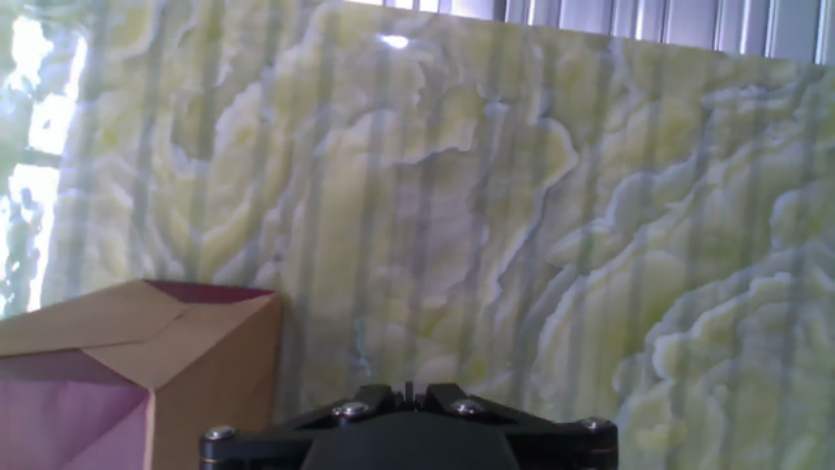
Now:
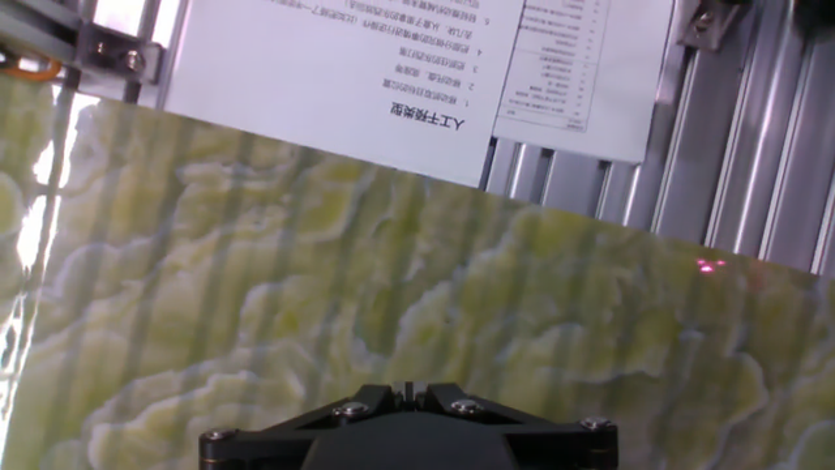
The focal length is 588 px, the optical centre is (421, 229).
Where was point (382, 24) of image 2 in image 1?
out of view
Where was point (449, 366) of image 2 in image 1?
[269, 164]
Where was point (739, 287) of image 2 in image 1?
[535, 57]
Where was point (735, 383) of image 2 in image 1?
[543, 148]
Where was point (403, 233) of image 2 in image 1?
[208, 40]
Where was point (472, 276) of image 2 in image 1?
[281, 74]
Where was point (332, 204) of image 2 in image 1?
[135, 20]
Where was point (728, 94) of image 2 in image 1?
out of view
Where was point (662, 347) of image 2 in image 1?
[470, 122]
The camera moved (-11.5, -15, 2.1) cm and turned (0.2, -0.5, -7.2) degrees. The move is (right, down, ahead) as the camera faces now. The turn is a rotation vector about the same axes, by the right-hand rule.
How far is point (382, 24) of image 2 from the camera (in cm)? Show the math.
Same point in image 1: out of view, so can't triangulate
Depth by eye ≈ 39.1 cm
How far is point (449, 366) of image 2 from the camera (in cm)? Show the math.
Same point in image 1: (269, 164)
Lens distortion: small
Corrected for the turn = (269, 164) rotated by (-0.2, 0.5, 7.2) degrees = (284, 148)
Parallax in y = 148 - 366 = -218 px
Pixels from centre = 148 - 229 = -81 px
Depth = (focal length × move down - pixels from centre × move ahead) / parallax = (588 × (-15) - (-81) × 2.1) / (-218) = (-8820 - (-170.1)) / (-218) = -8649.9 / (-218) = 39.7 cm
